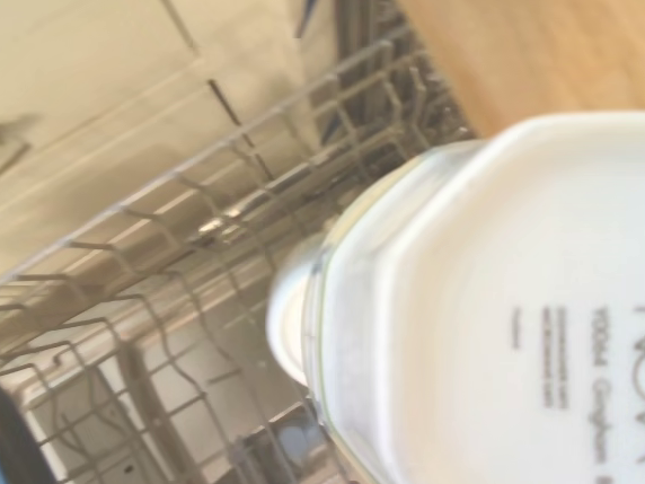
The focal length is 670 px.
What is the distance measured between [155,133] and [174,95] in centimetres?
5.3

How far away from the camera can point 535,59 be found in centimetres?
22.6

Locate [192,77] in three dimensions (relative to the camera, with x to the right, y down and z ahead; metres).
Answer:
(-0.090, -0.114, 0.476)

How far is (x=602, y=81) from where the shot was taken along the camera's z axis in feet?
0.74

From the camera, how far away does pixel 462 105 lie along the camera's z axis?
240 mm

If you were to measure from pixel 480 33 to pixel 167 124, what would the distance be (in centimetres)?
34.6

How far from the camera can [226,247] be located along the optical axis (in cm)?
55.2

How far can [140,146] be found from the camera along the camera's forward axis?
536mm

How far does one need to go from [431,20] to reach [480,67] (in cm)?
2.4

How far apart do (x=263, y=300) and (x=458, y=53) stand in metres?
0.35

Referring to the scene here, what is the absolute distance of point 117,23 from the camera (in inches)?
14.56

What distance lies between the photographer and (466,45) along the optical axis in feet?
0.75

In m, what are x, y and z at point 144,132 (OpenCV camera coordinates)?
(-0.134, -0.082, 0.519)

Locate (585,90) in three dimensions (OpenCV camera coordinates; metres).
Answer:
(0.088, -0.050, 0.224)

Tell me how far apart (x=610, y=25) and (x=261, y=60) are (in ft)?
1.05

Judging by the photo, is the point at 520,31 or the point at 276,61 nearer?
the point at 520,31

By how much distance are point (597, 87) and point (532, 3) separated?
0.04 m

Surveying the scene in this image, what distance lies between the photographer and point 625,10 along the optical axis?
0.23m

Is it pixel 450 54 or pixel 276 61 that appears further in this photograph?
pixel 276 61

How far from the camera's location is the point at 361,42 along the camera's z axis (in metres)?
0.47

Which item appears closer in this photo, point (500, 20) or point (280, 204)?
point (500, 20)
